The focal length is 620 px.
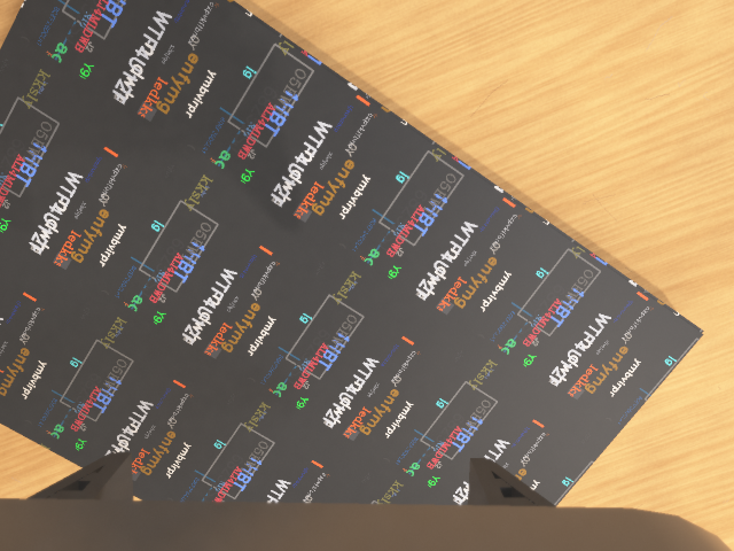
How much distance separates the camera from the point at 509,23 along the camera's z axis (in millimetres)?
188

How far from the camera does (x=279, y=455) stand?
0.205m

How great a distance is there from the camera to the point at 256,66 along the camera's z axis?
0.174 metres

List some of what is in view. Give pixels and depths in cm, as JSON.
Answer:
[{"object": "book", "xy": [252, 277], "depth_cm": 18.9}]

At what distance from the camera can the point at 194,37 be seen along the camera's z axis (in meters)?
0.171

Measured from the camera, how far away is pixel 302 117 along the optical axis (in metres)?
0.178

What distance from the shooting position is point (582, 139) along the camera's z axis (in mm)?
198

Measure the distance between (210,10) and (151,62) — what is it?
22 millimetres

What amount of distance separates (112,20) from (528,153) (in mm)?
129

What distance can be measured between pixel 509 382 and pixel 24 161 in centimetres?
16.3

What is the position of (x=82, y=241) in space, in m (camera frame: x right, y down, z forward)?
(-0.086, -0.010, 0.185)

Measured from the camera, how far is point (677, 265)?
8.24 inches

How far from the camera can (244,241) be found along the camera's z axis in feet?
0.612

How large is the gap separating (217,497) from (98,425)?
0.046 metres

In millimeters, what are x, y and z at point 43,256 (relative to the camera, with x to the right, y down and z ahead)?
(-98, -6, 186)
